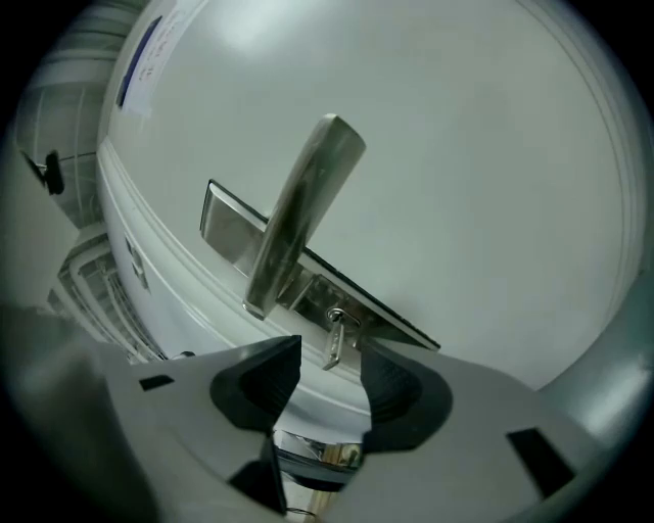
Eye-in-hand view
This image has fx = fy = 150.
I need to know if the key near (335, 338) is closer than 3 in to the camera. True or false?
False.
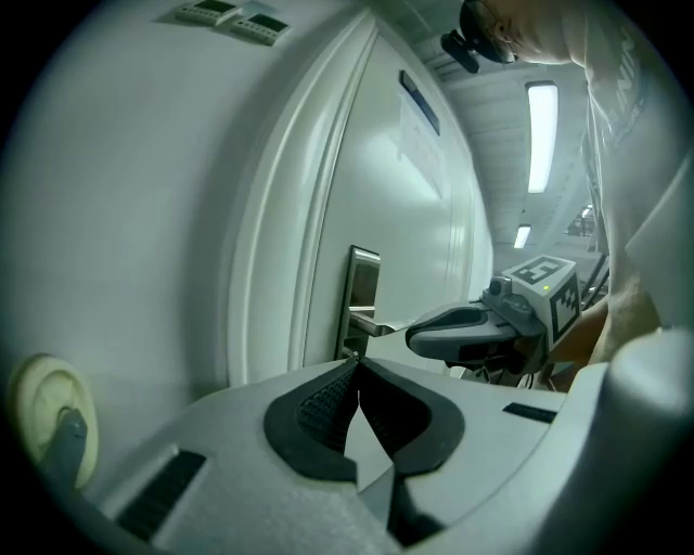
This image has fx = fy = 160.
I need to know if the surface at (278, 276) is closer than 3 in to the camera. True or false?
False.
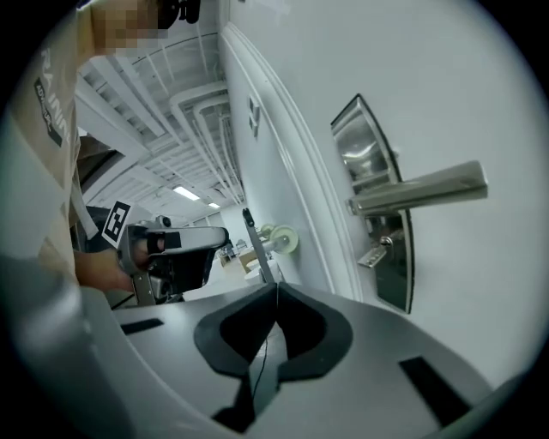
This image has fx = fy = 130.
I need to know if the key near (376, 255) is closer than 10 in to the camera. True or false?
True.
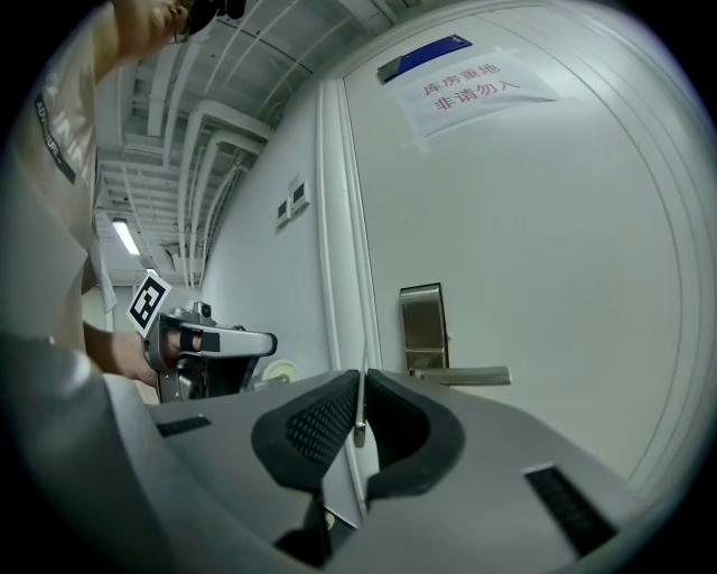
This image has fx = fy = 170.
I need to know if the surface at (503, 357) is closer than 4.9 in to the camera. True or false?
False.
